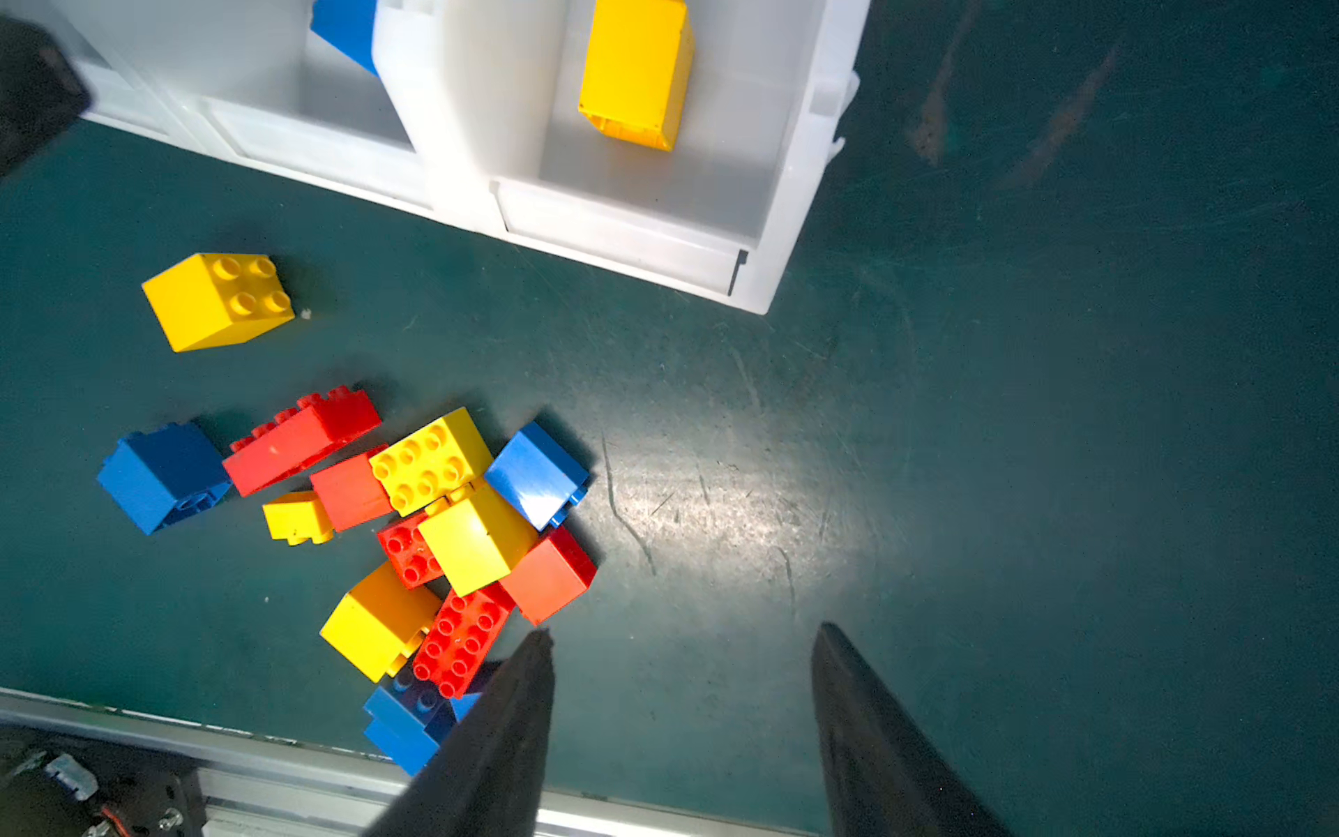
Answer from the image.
With the camera turning rightward, would whatever is at the centre of the current view leave the shot later or earlier than the blue brick near (341,33)?
later

Reading the image from right to left, which do you come to first, the yellow brick near (220,300) or the blue lego near (537,475)?
the blue lego

Counting the yellow brick near (220,300) and the blue lego near (537,475), how many lie further right in the image than the blue lego near (537,475): one or none?
none

